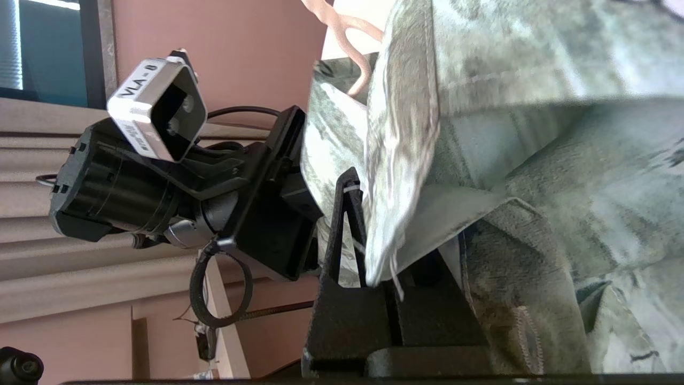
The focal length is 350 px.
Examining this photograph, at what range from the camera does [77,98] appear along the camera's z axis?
1166mm

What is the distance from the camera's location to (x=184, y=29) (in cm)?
123.3

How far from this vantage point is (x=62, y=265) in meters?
1.098

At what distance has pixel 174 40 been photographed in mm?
1252

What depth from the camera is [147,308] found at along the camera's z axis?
1.297 m

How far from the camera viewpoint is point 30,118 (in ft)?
3.407

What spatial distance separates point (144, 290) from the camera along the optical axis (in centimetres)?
131.8

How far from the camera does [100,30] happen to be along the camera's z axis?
1093 mm

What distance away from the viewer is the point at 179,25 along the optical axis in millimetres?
1220
